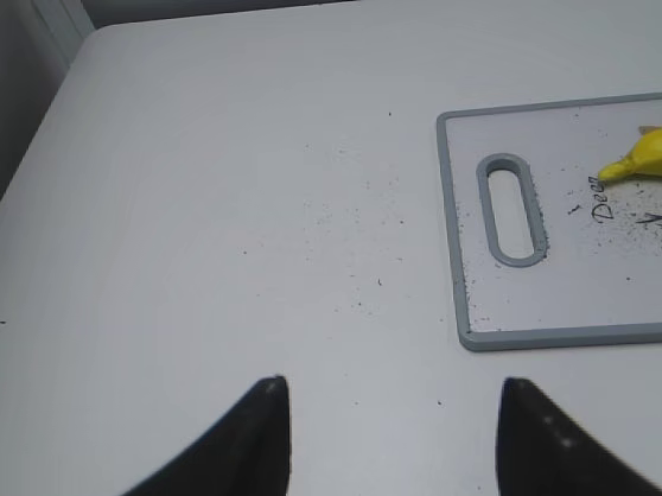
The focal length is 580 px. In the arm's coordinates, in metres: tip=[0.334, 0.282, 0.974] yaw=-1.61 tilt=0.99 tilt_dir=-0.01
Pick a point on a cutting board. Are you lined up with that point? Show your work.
Cutting board: at (605, 278)
Where the gripper would land if it went straight down: below the picture
Gap right in the picture ≈ 0.134 m
Gap up in the picture ≈ 0.177 m
Picture right, in the arm's axes = (cos(yaw), sin(yaw)) = (cos(-1.61), sin(-1.61)) = (-0.039, -0.999)
Picture up, in the arm's axes = (-sin(yaw), cos(yaw)) = (0.999, -0.039)
Move = gap right × picture right + gap up × picture up = 0.134 × (-0.039, -0.999) + 0.177 × (0.999, -0.039) = (0.172, -0.141) m
Target = tip + move = (0.334, 0.282) + (0.172, -0.141) = (0.506, 0.141) m
Length of the move = √(0.172² + (-0.141)²) = 0.222 m
Lined up (within 0.02 m)? 0.222 ≥ 0.02, so no
